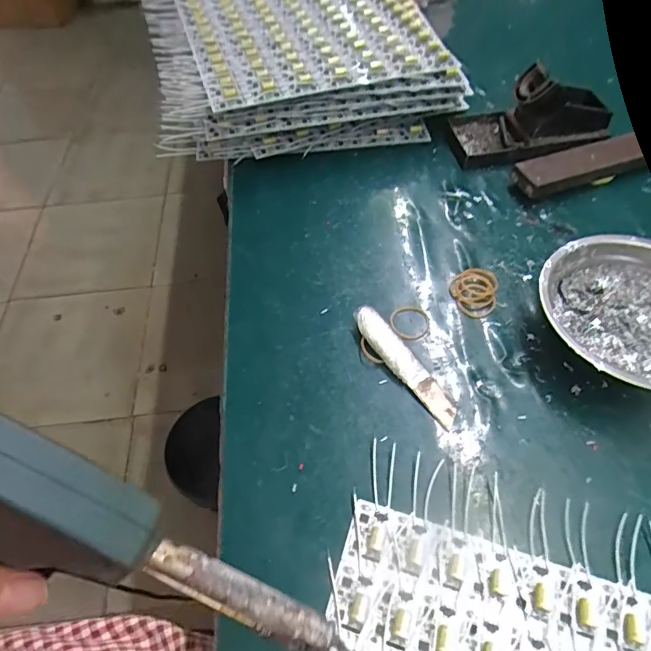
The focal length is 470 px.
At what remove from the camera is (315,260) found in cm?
39.4

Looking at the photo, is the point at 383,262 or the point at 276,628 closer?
the point at 276,628

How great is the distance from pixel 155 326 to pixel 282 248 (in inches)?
40.30

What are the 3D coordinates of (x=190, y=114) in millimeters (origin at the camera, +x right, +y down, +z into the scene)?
(-127, -198, 440)

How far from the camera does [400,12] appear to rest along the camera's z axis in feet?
2.681

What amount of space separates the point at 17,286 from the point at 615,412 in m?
1.438

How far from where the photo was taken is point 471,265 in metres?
0.385

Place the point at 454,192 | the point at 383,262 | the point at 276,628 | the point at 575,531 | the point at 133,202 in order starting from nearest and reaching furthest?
the point at 276,628 < the point at 575,531 < the point at 383,262 < the point at 454,192 < the point at 133,202

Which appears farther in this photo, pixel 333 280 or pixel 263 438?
pixel 333 280

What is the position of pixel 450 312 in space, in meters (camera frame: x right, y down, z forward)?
(0.095, -0.010, 0.360)

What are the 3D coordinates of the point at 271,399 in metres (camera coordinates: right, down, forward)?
(-0.037, 0.051, 0.323)

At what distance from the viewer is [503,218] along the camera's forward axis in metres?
0.418

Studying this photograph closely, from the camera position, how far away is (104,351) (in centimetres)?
132.7

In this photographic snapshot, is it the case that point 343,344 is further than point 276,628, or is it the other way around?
point 343,344

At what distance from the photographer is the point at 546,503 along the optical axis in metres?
0.275

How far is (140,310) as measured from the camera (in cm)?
132.5

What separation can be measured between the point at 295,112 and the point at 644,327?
34.0 centimetres

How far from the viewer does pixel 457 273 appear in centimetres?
38.0

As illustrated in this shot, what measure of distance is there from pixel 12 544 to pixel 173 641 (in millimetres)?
210

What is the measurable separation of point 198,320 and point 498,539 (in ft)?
3.668

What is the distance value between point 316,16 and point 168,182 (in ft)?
2.416

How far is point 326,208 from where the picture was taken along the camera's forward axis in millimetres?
429

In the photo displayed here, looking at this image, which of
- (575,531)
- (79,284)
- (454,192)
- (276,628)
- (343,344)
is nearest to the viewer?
(276,628)
